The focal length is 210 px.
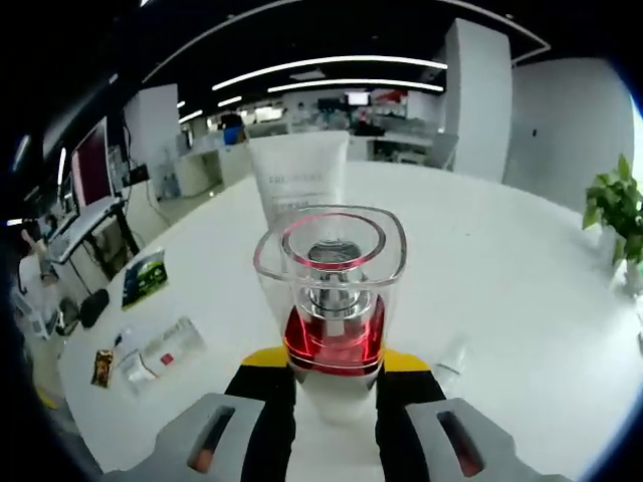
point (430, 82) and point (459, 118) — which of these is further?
point (430, 82)

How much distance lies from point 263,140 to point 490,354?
290mm

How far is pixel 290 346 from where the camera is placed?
74 millimetres

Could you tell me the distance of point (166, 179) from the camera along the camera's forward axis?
2.75 meters

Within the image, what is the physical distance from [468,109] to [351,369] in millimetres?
2829

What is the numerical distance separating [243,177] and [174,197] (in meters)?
1.81

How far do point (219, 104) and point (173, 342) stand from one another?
18.205 ft

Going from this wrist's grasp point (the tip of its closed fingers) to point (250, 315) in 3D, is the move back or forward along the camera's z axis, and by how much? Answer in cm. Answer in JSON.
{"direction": "forward", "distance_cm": 10.6}

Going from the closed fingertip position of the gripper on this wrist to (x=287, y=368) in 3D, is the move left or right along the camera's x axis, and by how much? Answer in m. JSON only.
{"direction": "left", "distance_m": 0.032}

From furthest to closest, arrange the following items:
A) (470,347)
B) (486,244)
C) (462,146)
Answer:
(462,146) > (486,244) > (470,347)

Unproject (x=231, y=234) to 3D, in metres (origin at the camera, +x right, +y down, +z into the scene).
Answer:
(-0.210, -0.036, 0.393)

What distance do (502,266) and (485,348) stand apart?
0.614 ft

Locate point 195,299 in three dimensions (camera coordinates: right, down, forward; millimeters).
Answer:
(-199, 68, 251)

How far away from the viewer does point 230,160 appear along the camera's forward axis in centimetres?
228.1

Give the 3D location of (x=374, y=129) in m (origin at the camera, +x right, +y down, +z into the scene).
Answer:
(0.425, -1.345, 2.019)

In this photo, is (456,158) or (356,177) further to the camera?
(456,158)

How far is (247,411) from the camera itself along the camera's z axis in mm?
48

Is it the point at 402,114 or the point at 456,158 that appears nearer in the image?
the point at 456,158

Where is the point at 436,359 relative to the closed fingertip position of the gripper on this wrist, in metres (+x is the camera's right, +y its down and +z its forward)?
(0.092, 0.055, 0.052)

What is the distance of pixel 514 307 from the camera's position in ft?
0.71

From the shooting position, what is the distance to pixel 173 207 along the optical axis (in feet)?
8.47

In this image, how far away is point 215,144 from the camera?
7.680ft

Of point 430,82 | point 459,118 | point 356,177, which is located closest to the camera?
point 356,177

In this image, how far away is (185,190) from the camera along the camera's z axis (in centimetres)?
271.8

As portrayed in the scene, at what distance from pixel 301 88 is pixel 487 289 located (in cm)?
547.6

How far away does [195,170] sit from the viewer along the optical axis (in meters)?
2.67

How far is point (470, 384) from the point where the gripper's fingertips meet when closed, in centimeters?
14.7
